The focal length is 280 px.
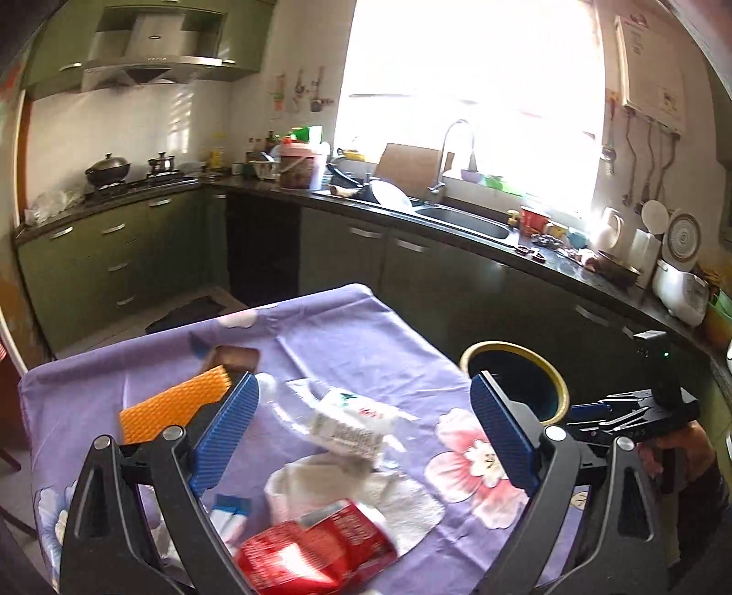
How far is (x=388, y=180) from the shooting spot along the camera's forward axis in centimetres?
133.6

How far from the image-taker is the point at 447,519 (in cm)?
19.3

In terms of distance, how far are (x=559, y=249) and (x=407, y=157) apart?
858 millimetres

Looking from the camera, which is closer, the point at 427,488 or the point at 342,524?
the point at 342,524

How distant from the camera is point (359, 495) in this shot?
7.89 inches

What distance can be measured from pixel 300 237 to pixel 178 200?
92.7 cm

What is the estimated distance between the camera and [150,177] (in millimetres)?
1319

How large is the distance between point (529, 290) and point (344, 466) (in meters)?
0.716

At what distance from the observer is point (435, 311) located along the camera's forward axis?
915 mm

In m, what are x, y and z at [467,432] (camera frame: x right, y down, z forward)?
(0.122, 0.156, 0.290)

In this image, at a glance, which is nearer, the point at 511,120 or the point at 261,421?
the point at 261,421

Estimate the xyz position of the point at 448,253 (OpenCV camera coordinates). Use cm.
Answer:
(25.7, -13.9, 82.0)

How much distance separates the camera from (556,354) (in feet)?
2.352

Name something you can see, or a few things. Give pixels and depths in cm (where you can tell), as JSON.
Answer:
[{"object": "rice cooker", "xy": [682, 288]}, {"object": "dark counter", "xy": [474, 246], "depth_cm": 76.3}, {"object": "purple flowered tablecloth", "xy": [357, 339], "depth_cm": 42.1}, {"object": "red crushed can", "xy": [316, 554]}, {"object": "white paper towel", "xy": [394, 499], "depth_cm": 21.1}, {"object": "crushed clear plastic bottle", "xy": [348, 421]}]

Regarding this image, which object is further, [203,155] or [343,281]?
[203,155]

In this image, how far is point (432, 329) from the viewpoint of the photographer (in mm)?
947

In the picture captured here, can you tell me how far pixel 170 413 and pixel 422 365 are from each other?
12.86 inches

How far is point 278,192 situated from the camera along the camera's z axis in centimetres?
111.7
